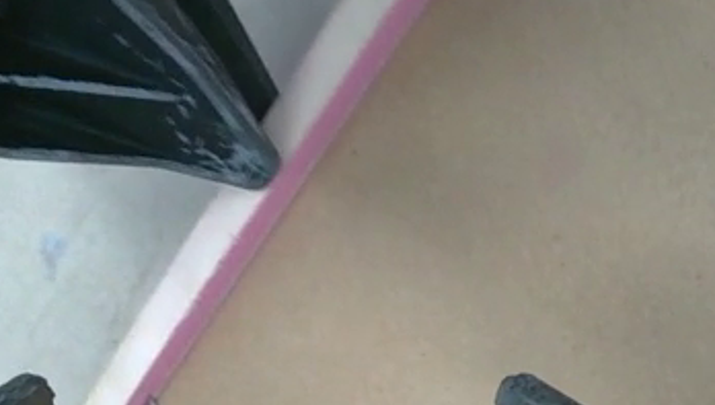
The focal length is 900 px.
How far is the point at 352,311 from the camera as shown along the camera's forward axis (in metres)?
0.240

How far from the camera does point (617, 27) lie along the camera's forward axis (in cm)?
20.9

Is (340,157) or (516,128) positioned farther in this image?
(340,157)

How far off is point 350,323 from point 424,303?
0.080ft

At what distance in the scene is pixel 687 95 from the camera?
0.197 metres

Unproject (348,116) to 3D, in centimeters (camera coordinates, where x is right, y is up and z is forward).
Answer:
(-0.3, 2.3, 25.1)

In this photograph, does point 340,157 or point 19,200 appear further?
point 19,200

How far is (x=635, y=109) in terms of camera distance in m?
0.202

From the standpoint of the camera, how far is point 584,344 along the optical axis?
0.199 meters

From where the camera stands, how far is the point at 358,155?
24.7 cm

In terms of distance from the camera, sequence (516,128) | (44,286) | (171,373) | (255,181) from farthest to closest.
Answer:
(44,286)
(171,373)
(255,181)
(516,128)

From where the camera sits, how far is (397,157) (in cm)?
23.9

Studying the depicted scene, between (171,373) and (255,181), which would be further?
(171,373)

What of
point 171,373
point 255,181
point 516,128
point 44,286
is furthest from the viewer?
point 44,286

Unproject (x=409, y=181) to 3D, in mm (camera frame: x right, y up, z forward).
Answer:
(13, 5, 236)

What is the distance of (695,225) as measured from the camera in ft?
0.625

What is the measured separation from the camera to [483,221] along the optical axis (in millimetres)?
220

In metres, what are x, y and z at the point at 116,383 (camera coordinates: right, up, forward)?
(-0.081, -0.060, 0.289)

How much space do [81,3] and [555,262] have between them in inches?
4.77

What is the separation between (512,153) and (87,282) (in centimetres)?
17.0

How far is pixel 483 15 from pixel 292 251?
3.25 inches

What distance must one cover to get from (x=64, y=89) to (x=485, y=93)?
10.2 cm
